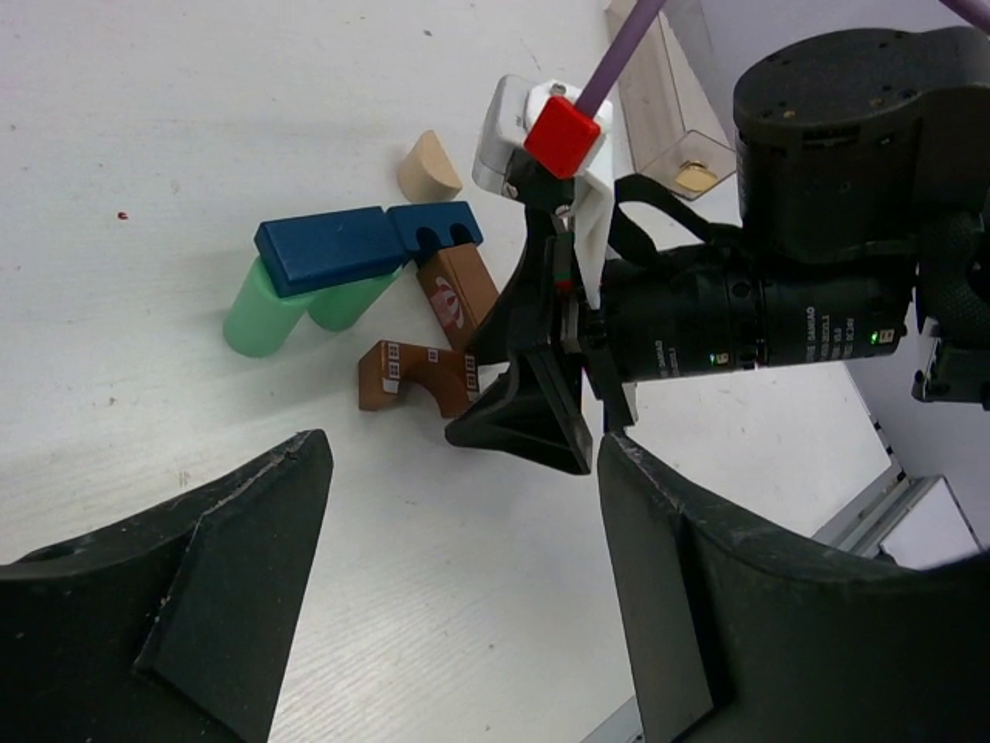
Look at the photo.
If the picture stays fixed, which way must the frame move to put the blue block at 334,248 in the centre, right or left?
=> left
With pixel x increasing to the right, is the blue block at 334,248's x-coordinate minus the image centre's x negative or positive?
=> negative
